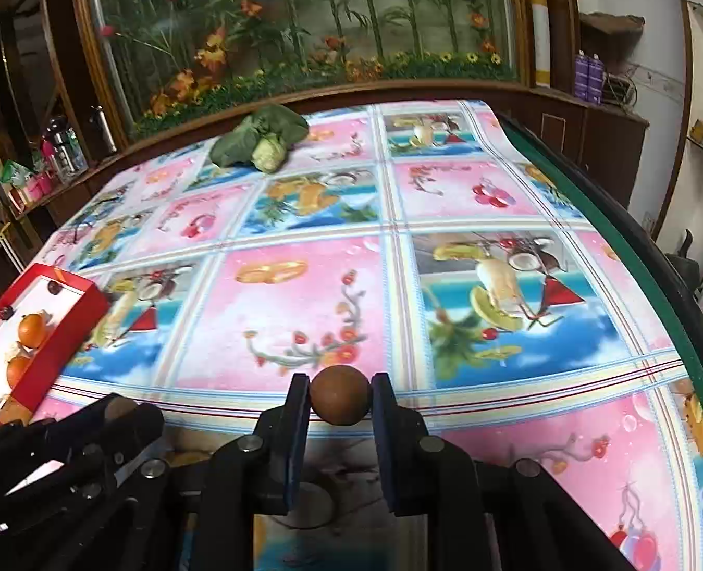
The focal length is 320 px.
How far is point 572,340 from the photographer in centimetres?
14.6

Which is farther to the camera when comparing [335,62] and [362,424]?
[335,62]

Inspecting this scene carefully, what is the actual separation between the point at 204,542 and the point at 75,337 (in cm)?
24.5

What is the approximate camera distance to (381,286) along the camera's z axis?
0.197 meters

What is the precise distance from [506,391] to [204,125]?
1350 mm

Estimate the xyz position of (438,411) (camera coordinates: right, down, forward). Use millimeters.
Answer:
(39, 56, 133)

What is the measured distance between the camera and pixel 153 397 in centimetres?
15.3

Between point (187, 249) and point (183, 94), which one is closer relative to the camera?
point (187, 249)

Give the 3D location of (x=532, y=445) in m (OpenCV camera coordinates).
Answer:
(0.080, 0.068, 0.111)

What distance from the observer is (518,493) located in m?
0.054

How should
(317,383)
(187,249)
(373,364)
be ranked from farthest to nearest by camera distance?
(187,249)
(373,364)
(317,383)

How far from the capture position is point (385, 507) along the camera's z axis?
10.4 centimetres

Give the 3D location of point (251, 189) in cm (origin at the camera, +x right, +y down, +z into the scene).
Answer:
(-11.3, -11.1, 34.4)

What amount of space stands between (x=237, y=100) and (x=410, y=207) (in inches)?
46.35

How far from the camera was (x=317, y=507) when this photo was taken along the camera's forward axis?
10.6cm

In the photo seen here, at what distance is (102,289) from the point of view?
0.804 feet

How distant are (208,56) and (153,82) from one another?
32.6cm

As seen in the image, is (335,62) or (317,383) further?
(335,62)

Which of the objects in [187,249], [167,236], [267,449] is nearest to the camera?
[267,449]

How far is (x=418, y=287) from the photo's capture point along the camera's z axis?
193 millimetres

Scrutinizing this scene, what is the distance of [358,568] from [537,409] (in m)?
0.104

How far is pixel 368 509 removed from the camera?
0.104 metres

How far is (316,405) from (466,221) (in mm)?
195
